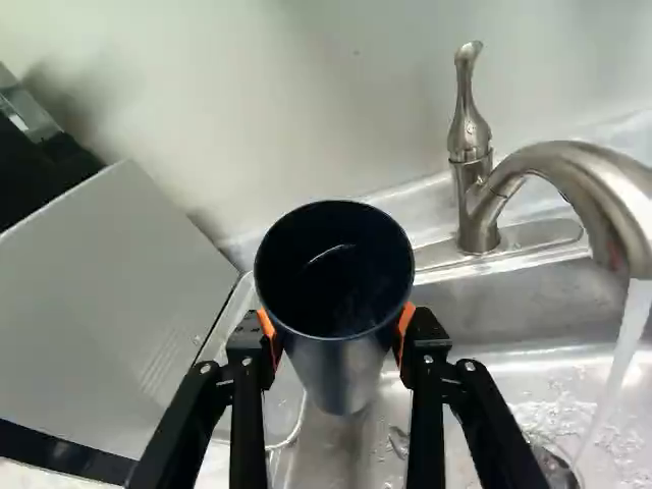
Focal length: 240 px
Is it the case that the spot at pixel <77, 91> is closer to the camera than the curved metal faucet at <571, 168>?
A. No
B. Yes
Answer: A
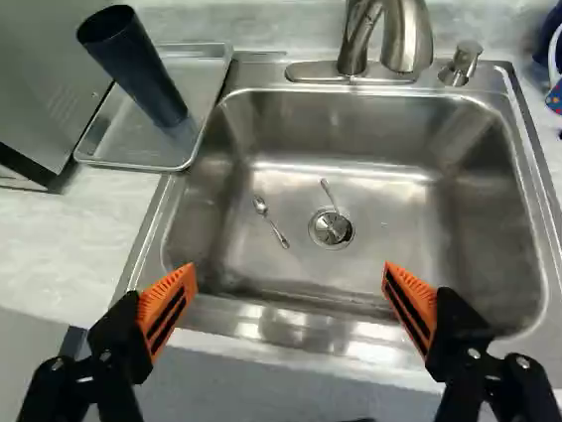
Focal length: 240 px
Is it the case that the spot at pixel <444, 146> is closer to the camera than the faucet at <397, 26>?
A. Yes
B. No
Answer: B
